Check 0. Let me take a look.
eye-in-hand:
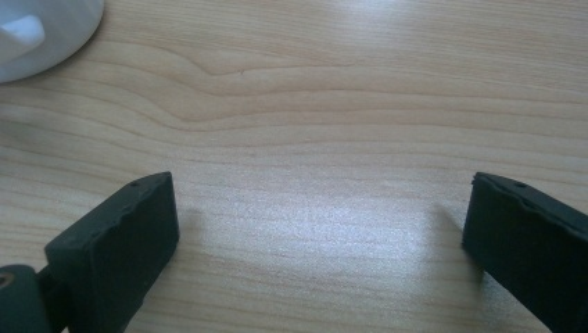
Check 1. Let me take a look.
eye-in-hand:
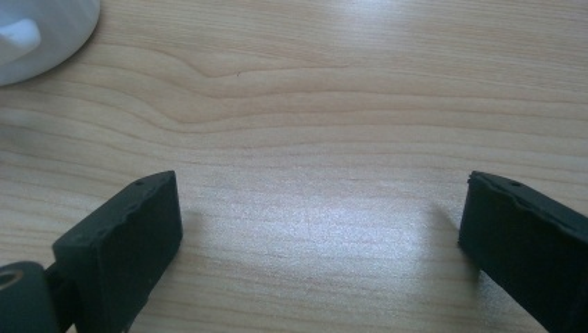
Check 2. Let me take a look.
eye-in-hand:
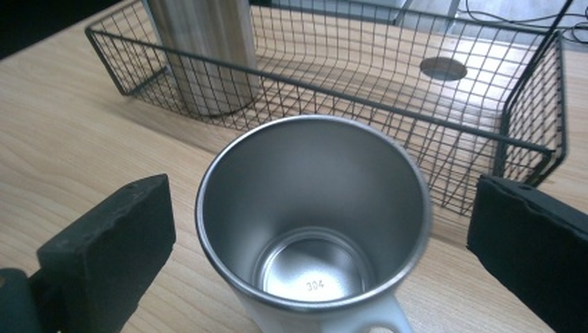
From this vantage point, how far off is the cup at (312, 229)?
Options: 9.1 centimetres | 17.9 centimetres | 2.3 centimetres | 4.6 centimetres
17.9 centimetres
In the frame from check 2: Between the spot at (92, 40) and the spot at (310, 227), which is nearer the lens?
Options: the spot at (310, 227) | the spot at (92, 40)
the spot at (310, 227)
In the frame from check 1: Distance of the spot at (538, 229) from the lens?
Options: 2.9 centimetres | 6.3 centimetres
6.3 centimetres
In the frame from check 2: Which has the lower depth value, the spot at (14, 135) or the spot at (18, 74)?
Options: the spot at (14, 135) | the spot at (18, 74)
the spot at (14, 135)
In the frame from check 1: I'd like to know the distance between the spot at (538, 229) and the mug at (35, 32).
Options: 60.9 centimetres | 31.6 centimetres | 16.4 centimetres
16.4 centimetres
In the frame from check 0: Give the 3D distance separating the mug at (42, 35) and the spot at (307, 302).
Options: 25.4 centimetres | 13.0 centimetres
13.0 centimetres
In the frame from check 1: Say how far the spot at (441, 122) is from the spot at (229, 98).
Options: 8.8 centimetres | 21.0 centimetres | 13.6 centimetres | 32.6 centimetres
8.8 centimetres
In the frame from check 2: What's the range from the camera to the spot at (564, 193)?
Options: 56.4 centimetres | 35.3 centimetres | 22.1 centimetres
22.1 centimetres
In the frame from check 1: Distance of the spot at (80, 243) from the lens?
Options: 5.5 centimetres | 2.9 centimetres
5.5 centimetres
